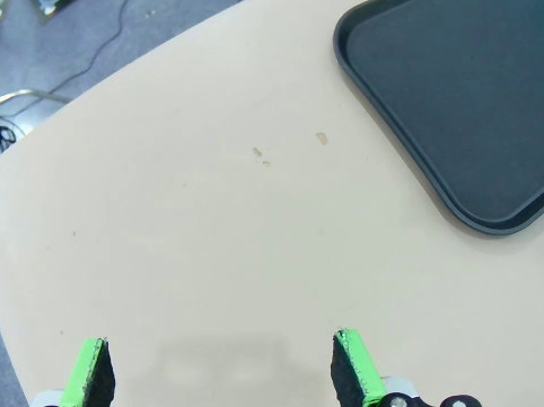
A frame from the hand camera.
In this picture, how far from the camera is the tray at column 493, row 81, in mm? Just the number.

344

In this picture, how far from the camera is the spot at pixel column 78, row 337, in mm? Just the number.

323

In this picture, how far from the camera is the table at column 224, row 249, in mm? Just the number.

332

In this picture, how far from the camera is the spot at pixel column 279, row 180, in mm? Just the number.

343

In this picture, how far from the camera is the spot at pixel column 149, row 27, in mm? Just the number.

1476

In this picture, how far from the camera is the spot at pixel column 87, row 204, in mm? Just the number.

358

